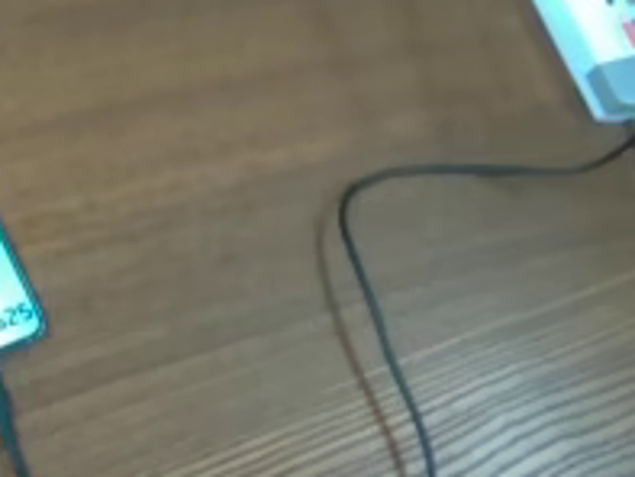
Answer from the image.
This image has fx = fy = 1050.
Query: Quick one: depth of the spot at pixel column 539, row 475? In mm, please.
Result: roughly 547 millimetres
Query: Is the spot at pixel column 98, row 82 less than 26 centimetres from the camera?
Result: no
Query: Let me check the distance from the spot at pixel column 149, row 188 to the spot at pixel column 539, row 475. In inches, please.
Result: roughly 9.9 inches
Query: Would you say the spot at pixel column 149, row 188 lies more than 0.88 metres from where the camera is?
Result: no
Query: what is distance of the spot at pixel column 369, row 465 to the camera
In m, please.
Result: roughly 0.511 metres
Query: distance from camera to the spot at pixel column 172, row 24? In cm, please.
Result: roughly 57.1 centimetres
